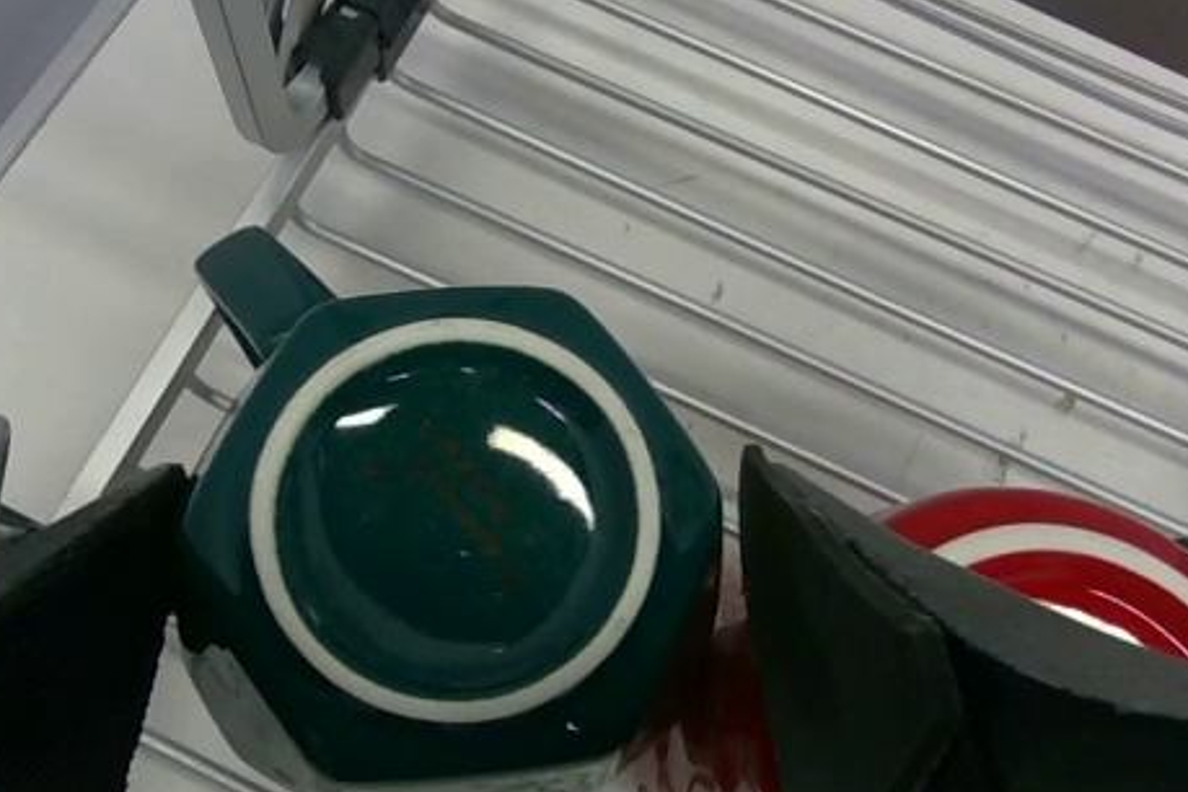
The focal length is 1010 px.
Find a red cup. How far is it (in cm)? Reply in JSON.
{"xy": [1085, 573], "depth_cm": 14.2}
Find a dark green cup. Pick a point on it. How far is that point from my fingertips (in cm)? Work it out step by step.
Where the fingertips would meet: at (462, 542), depth ≈ 14.8 cm
Dark green cup: at (451, 498), depth ≈ 11.5 cm
Forward = object depth - fingertip depth = 11.5 - 14.8 = -3.3 cm
Right of the fingertips ≈ 0.1 cm
Down from the fingertips ≈ -1.0 cm
Straight-line distance = √(forward² + right² + down²) = √((-3.3)² + 0.1² + (-1.0)²) = 3.4 cm
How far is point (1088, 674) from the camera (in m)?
0.07
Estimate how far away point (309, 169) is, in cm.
22.9
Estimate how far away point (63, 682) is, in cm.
11.5
